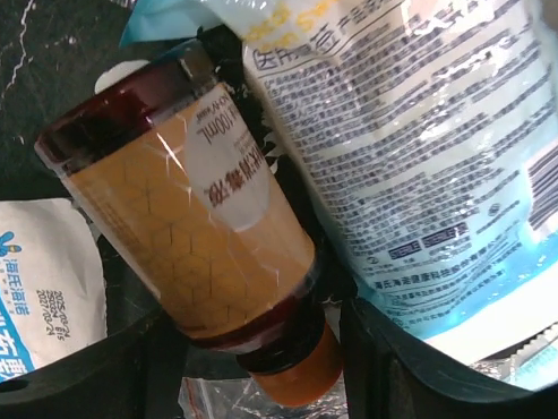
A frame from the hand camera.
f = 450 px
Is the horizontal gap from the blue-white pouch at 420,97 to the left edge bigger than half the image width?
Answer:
Yes
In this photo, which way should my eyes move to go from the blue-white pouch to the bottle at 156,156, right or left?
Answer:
Left
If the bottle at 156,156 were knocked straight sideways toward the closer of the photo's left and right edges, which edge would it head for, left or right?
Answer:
Left
